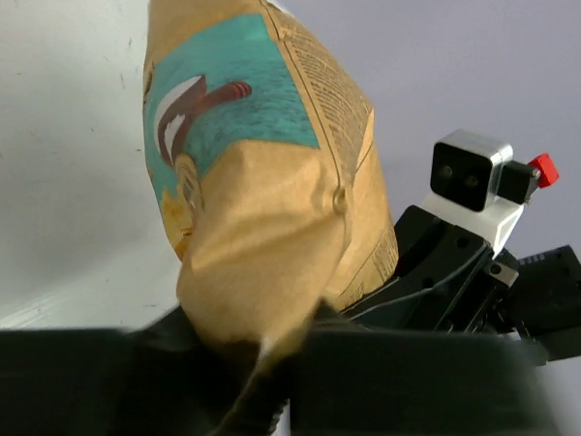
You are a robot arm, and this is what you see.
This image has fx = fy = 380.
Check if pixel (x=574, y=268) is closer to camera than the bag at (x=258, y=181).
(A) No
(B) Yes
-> (A)
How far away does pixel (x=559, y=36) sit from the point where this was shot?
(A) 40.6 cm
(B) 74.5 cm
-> (A)
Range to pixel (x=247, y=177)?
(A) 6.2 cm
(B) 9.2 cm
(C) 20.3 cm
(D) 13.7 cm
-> (B)
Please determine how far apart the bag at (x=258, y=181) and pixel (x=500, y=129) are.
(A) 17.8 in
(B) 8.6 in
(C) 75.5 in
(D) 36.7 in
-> (A)
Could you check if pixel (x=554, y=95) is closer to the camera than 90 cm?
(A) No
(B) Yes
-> (B)
